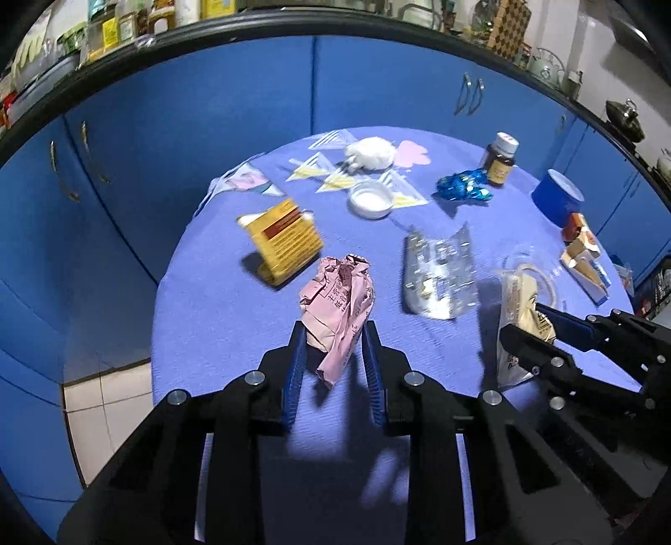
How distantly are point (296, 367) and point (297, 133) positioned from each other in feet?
1.262

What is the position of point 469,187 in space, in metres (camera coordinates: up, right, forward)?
(0.085, 0.140, 0.231)

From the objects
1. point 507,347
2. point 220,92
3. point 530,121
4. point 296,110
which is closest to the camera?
point 507,347

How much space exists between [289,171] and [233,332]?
175mm

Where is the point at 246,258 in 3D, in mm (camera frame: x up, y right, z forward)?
(8, -64, 183)

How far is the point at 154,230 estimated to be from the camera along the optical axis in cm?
36.6

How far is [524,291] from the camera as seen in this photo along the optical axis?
0.422 ft

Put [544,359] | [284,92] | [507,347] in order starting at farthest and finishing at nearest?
[284,92] > [507,347] > [544,359]

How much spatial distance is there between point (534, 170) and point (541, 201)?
965 millimetres

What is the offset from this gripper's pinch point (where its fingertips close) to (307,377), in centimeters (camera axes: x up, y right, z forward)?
(-2.7, -1.5, 0.8)

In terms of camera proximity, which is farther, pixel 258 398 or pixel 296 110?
pixel 296 110

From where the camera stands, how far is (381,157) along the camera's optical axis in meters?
0.251

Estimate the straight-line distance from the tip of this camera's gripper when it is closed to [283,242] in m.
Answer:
0.067

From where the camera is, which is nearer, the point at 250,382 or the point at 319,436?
the point at 250,382

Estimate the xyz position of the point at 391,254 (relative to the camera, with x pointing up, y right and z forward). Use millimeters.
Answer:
(12, 45, 198)

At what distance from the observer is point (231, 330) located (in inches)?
5.93

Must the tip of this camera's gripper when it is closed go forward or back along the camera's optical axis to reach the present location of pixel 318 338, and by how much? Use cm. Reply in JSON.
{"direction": "back", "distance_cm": 2.4}

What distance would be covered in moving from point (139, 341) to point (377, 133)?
744 mm

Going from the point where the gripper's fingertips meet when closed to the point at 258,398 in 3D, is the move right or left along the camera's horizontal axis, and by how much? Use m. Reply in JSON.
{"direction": "left", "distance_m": 0.023}

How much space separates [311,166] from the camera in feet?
0.858

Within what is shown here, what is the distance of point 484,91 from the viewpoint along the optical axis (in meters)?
0.432

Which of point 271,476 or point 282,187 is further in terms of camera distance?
point 282,187

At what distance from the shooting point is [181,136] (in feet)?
0.918

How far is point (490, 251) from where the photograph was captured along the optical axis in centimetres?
21.1

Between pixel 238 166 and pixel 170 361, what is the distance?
211 millimetres

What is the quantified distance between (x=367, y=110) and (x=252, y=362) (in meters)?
0.425

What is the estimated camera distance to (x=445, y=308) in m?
0.165
